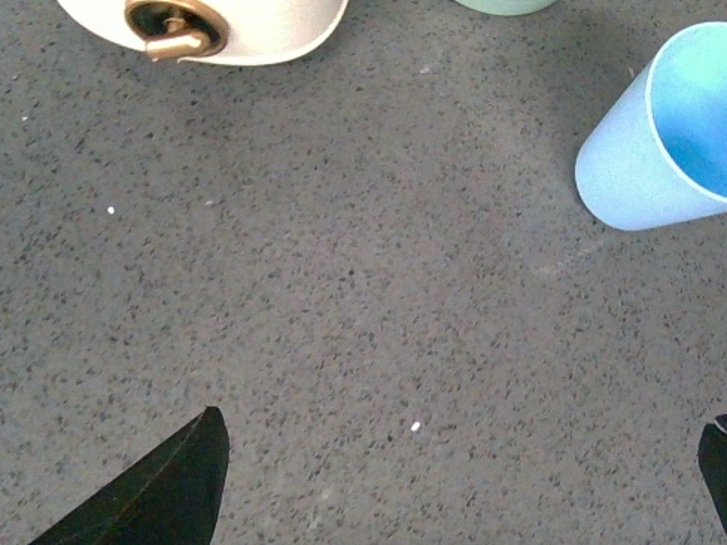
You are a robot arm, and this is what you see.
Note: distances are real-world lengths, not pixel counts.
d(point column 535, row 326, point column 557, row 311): 14 mm.
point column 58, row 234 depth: 270 mm.
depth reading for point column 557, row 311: 291 mm.
